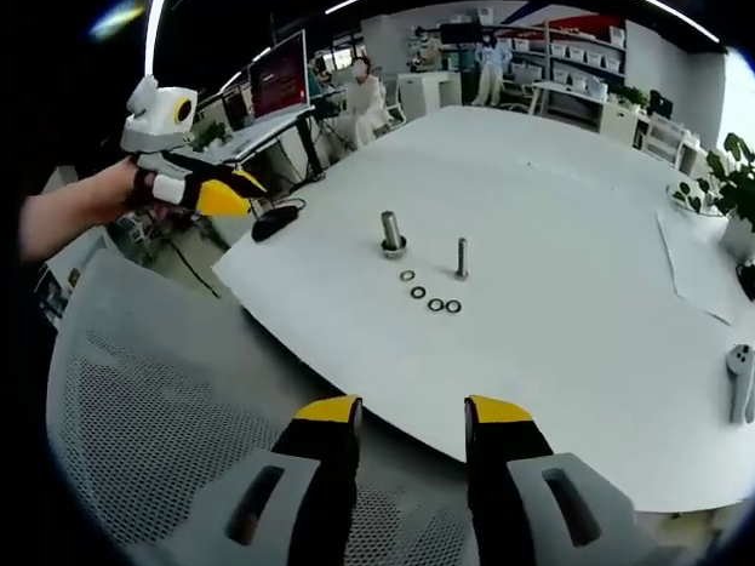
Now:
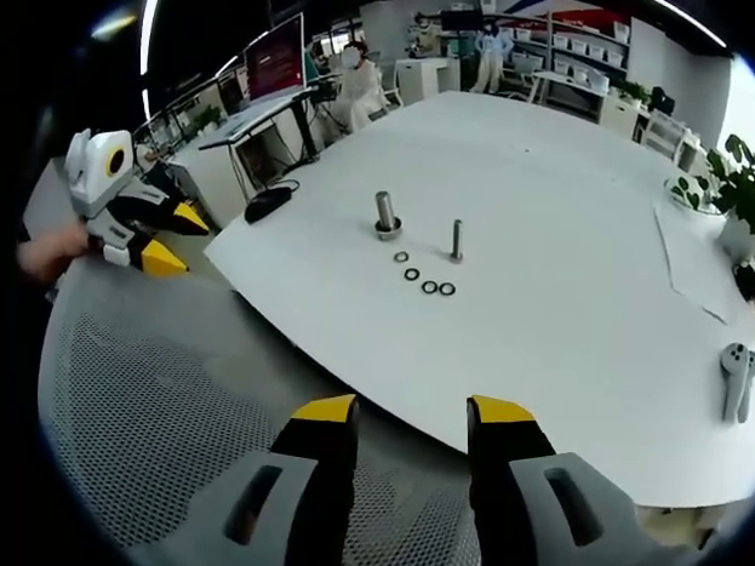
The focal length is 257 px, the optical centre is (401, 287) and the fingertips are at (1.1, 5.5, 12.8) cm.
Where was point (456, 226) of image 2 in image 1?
[460, 244]
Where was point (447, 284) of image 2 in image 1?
[454, 302]
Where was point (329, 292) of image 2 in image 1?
[335, 310]
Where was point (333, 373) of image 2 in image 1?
[339, 388]
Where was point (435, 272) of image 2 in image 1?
[441, 289]
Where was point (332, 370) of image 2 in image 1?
[338, 385]
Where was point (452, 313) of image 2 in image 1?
[457, 330]
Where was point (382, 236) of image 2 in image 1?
[388, 255]
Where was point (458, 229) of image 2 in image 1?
[463, 247]
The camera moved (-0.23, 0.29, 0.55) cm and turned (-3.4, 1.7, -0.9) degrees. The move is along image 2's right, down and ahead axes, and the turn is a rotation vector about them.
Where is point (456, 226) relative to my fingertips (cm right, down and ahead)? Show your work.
Match in image 1: (460, 244)
Lens distortion: small
With the camera's turn undone = (460, 244) rotated by (3.4, -1.7, 0.9) degrees = (453, 229)
Shift in x = 453 - 456 = -3 px, too small to triangulate
Estimated depth ≈ 27.4 cm
Right of the camera ≈ 6.1 cm
Down from the camera ≈ -6.8 cm
Offset = (right, down, depth) - fingertips = (6.1, -6.8, 27.4) - (1.1, 5.5, 12.8) = (5.0, -12.3, 14.6) cm
Between the fingers? no
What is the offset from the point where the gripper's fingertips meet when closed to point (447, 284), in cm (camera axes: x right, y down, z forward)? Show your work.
Match in image 1: (454, 302)
Lens distortion: small
With the camera's turn undone = (454, 302) rotated by (3.4, -1.7, 0.9) degrees = (446, 287)
Shift in y = 287 - 284 = 3 px, too small to triangulate
Estimated depth ≈ 29.6 cm
Right of the camera = (x - centre x) * depth / focal length = (447 - 401) * 29.6 / 257 = 5.3 cm
Down from the camera = (y - centre y) * depth / focal length = (284 - 287) * 29.6 / 257 = -0.3 cm
Offset = (right, down, depth) - fingertips = (5.3, -0.3, 29.6) - (1.1, 5.5, 12.8) = (4.2, -5.8, 16.8) cm
Between the fingers? no
